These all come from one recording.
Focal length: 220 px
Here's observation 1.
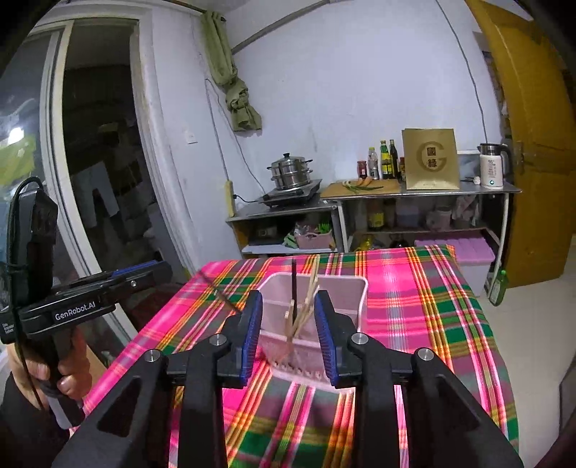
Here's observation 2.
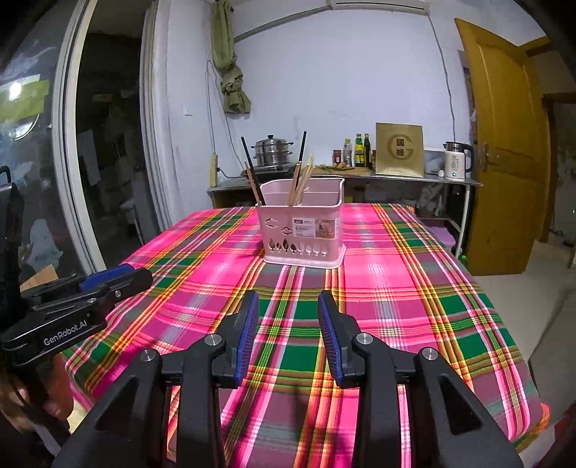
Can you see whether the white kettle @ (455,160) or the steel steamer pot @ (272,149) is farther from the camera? the steel steamer pot
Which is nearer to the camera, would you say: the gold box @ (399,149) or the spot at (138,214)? the gold box @ (399,149)
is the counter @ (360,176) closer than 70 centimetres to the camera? nope
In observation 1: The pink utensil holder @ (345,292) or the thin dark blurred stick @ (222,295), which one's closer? the pink utensil holder
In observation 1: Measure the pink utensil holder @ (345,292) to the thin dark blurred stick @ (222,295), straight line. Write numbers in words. thirty-eight centimetres
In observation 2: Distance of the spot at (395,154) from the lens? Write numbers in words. one hundred eight centimetres
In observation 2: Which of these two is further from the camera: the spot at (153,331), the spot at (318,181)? the spot at (318,181)
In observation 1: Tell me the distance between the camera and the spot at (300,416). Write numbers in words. twenty-three centimetres
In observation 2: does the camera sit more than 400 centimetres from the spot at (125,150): nope
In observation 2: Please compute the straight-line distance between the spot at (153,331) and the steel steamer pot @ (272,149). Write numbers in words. one hundred thirty-eight centimetres
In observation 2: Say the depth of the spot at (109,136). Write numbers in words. one hundred ninety-seven centimetres
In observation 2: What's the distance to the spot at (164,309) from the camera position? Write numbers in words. thirty centimetres
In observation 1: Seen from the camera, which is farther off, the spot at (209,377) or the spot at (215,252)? the spot at (215,252)
